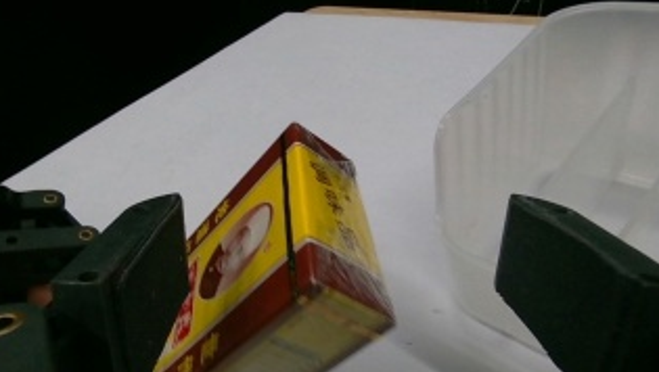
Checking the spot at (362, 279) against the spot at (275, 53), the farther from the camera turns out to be the spot at (275, 53).
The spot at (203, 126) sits 411 millimetres from the camera.
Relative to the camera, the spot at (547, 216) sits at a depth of 88 millimetres.
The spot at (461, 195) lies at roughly 203 millimetres from the camera.
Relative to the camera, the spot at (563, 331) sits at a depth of 83 millimetres.
